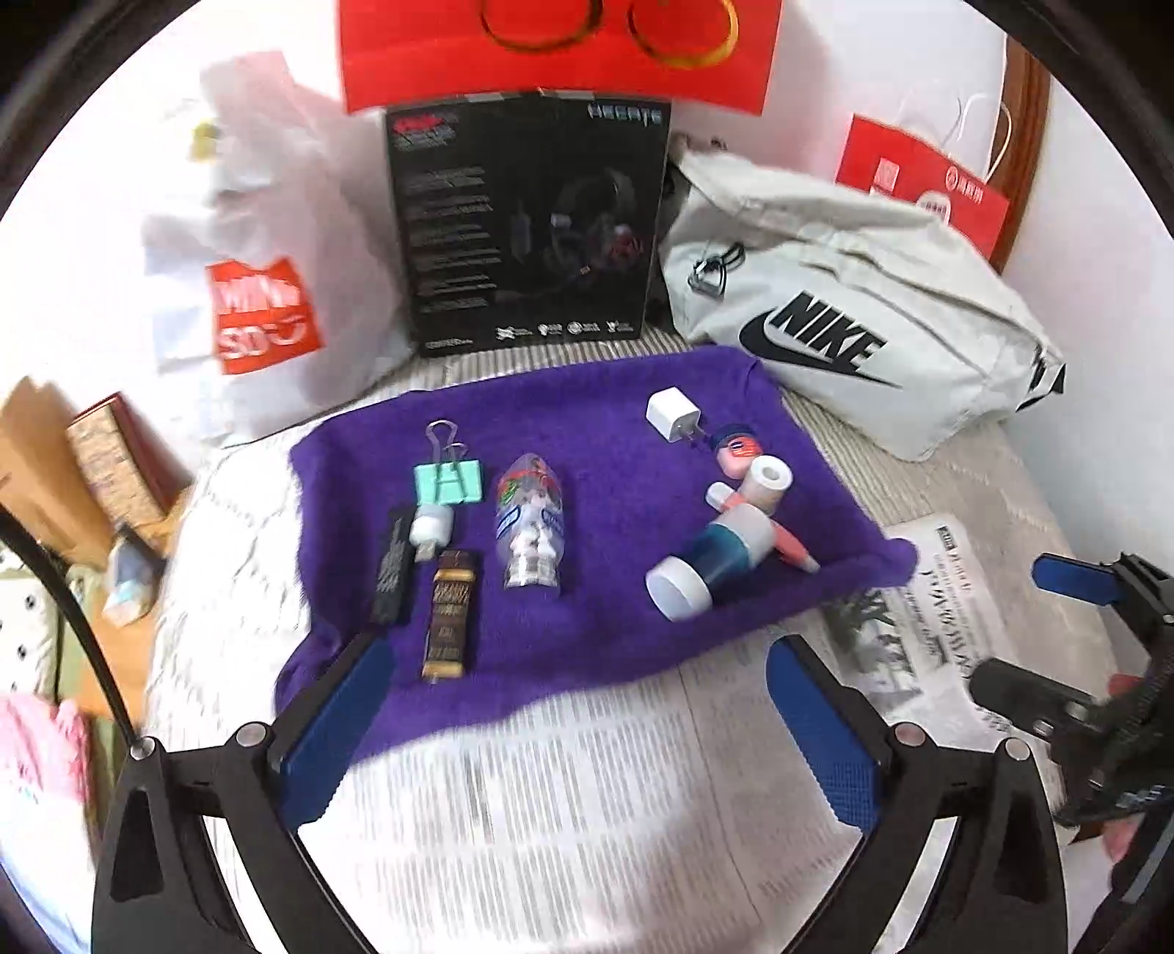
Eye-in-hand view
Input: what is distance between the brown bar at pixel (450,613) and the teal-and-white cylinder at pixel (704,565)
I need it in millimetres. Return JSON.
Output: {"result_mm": 137}
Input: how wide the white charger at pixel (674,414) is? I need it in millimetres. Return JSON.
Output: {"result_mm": 43}
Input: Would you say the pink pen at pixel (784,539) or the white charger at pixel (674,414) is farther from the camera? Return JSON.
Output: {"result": "white charger"}
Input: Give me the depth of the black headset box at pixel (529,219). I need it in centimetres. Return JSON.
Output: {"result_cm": 29.4}
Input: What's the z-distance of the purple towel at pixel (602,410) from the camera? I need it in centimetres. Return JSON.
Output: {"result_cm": 33.4}
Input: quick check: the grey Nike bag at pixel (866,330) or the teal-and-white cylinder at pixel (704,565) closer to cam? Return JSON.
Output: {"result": "teal-and-white cylinder"}
